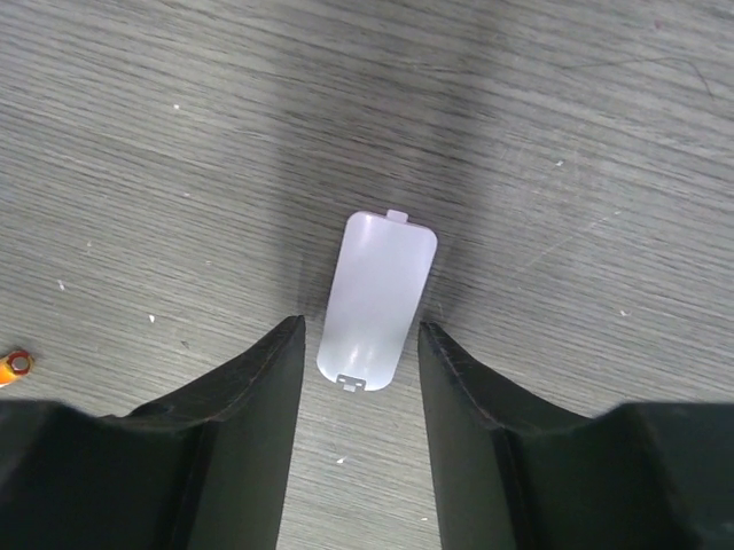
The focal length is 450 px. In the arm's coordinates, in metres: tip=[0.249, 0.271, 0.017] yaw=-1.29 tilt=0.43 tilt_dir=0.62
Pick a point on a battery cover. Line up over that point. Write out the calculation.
Battery cover: at (380, 287)
Spot straight below the gripper: (360, 328)
Gap right in the picture: about 0.006 m
Gap up in the picture: about 0.017 m
Picture right, in the arm's axes = (cos(yaw), sin(yaw)) = (cos(-1.29), sin(-1.29)) = (0.277, -0.961)
Picture up, in the arm's axes = (-sin(yaw), cos(yaw)) = (0.961, 0.277)
Move = gap right * picture right + gap up * picture up = 0.006 * (0.277, -0.961) + 0.017 * (0.961, 0.277) = (0.018, -0.001) m
Target = tip + move = (0.249, 0.271) + (0.018, -0.001) = (0.267, 0.270) m
Length of the move = sqrt(0.018^2 + (-0.001)^2) = 0.018 m
Lined up already (within 0.02 m)? 0.018 < 0.02, so yes
